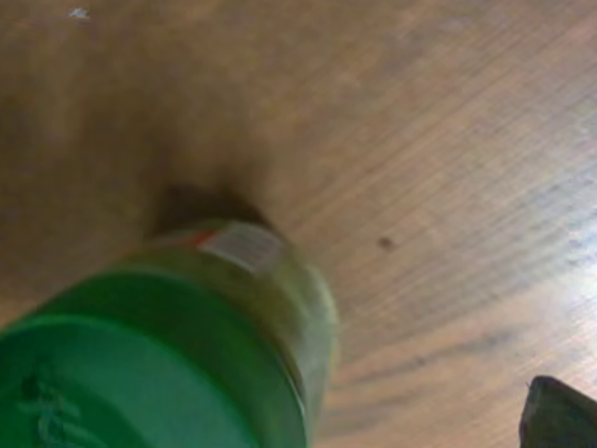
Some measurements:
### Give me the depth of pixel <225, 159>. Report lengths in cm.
Its depth is about 16.2 cm.

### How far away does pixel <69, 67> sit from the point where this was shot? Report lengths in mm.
I'd say 157 mm.

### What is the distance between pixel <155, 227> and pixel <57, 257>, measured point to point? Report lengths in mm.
It's about 36 mm.

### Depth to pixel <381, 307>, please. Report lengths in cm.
Roughly 17.2 cm from the viewpoint.

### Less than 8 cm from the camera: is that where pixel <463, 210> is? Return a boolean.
false

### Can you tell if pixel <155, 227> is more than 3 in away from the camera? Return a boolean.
true

